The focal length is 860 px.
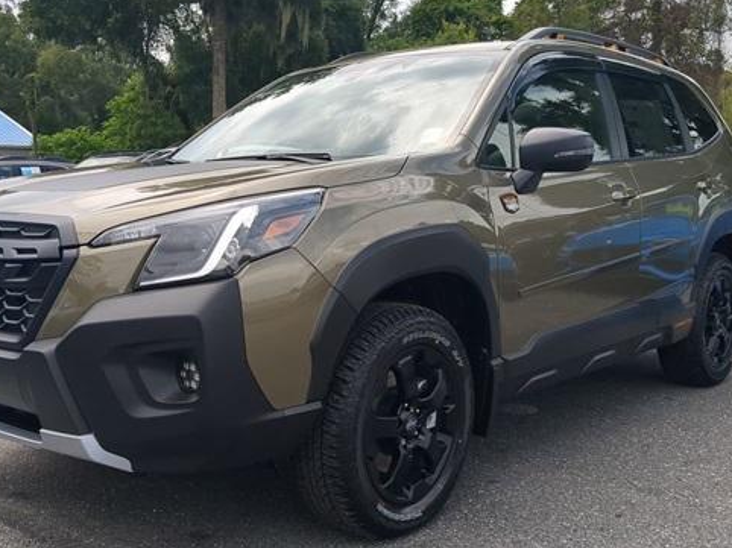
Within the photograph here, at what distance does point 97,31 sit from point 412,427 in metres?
29.1

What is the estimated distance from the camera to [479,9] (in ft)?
134

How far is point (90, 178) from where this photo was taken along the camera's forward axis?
3230mm

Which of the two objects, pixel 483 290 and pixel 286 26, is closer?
pixel 483 290

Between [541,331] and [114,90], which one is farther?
[114,90]

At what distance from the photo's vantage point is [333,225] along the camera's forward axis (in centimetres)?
277

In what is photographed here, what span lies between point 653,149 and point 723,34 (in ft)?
84.5

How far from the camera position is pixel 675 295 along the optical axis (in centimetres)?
462

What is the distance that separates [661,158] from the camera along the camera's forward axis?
4631 mm

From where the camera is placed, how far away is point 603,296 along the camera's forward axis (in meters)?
3.99

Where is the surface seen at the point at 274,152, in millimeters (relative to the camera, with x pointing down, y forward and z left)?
(-517, 3670, 392)

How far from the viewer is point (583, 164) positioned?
347cm

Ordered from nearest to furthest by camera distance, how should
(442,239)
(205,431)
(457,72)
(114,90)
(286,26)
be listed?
(205,431)
(442,239)
(457,72)
(286,26)
(114,90)

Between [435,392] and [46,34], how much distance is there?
94.7 feet

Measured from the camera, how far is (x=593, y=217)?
3.88m

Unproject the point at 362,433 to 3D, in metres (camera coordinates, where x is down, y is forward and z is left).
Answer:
(0.52, 2.82, 0.01)

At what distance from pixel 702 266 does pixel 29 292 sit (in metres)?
3.70

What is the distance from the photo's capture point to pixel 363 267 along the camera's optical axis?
2.80m

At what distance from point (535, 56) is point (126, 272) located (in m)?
2.23

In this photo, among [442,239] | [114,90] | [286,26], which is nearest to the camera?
[442,239]

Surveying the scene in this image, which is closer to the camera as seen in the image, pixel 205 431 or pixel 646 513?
pixel 205 431

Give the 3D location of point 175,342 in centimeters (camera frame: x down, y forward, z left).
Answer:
(19, 243, 54)

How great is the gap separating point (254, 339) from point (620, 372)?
12.2 feet
